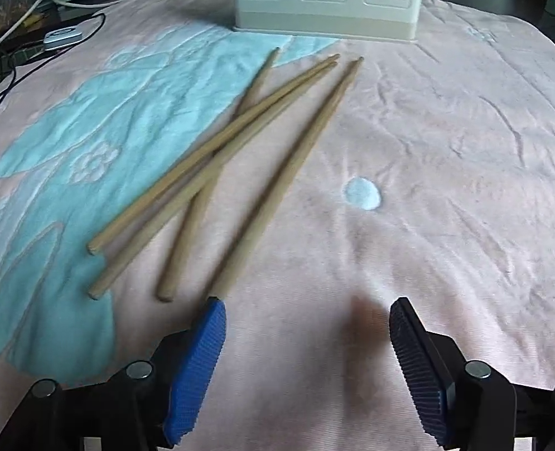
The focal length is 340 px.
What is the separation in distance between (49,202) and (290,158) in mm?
157

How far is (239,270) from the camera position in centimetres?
14.8

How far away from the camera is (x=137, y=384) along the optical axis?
0.070 meters

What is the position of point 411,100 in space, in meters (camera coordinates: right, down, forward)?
(0.095, -0.090, 0.220)

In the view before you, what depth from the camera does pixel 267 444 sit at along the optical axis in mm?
103

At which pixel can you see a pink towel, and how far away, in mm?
(473, 150), 185 mm

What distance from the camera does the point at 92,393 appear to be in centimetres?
6.8

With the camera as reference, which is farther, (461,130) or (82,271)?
(461,130)

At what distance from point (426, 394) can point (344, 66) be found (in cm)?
25.4

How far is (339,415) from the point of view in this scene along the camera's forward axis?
0.353 feet

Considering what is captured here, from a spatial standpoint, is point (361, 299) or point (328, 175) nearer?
point (361, 299)

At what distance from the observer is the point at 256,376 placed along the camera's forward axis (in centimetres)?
11.9

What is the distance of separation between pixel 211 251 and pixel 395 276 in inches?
3.27

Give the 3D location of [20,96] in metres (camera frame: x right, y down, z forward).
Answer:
(-0.302, -0.145, 0.296)

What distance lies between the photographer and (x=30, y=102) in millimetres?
280

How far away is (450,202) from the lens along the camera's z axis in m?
0.163

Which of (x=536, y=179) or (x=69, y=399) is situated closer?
(x=69, y=399)

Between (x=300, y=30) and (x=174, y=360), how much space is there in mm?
325
